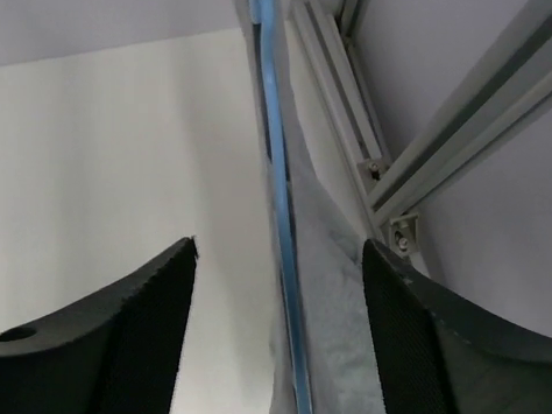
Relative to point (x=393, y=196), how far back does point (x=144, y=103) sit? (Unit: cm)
around 13.4 cm
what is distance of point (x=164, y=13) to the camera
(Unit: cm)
around 56.6 cm
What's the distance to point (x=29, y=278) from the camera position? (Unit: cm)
around 52.3 cm
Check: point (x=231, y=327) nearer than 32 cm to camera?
no
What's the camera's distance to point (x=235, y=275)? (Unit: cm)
around 53.7 cm
